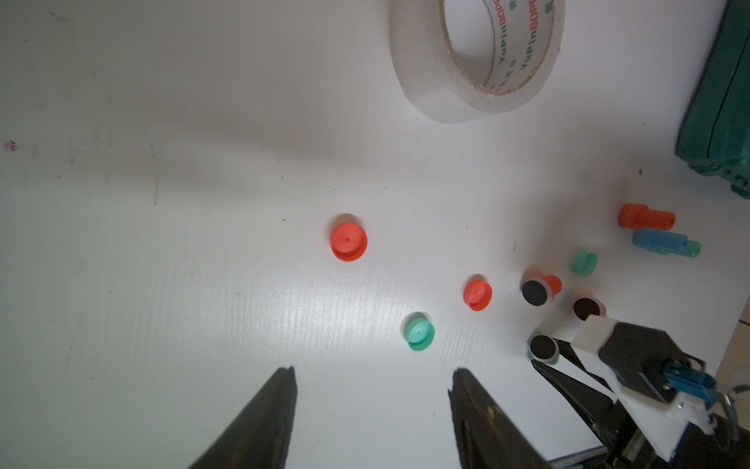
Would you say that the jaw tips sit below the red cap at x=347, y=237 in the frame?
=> yes
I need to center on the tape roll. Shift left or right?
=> right
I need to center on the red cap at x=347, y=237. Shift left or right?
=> left
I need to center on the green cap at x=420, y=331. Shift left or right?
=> right
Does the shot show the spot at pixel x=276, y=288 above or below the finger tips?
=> above
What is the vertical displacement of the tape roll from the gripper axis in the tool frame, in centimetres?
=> 8.5 cm up
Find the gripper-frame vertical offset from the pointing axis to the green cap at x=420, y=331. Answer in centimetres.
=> 8.5 cm down
